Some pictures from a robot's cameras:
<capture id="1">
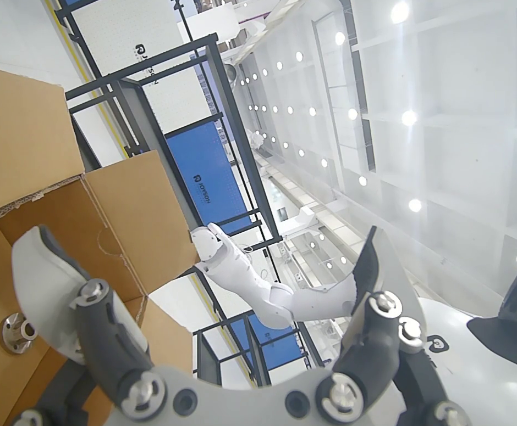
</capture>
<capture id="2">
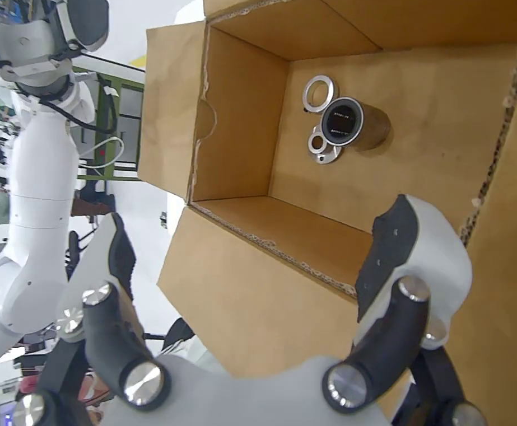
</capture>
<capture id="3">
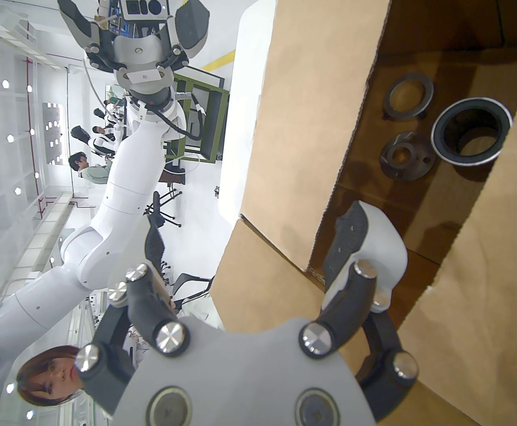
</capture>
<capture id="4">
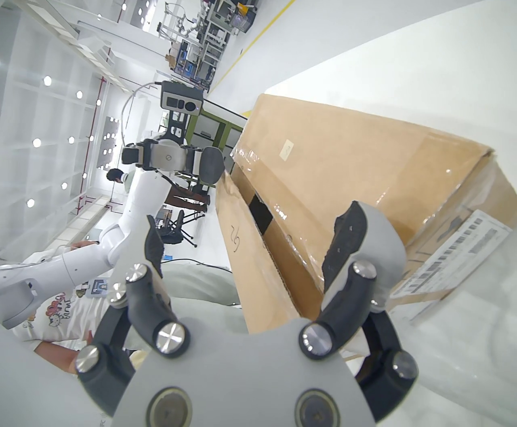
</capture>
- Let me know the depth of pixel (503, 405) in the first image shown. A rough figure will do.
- 1 ft
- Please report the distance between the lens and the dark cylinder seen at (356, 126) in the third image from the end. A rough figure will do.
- 1 ft
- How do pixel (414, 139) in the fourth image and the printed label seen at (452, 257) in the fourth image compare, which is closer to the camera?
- pixel (414, 139) in the fourth image
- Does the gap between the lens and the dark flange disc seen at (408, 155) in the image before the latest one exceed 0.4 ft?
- yes
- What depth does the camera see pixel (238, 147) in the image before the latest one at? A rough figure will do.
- 2 ft
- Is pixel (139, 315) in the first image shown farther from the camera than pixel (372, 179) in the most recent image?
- yes
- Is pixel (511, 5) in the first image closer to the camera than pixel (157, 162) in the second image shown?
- no
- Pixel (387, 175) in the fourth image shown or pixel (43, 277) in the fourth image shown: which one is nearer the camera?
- pixel (387, 175) in the fourth image shown
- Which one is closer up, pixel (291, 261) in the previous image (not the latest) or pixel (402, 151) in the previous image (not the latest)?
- pixel (291, 261) in the previous image (not the latest)
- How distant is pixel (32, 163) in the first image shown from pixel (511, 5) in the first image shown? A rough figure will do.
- 16 ft
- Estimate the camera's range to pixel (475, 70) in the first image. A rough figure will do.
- 12 ft
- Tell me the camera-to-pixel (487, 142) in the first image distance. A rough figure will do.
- 13 ft
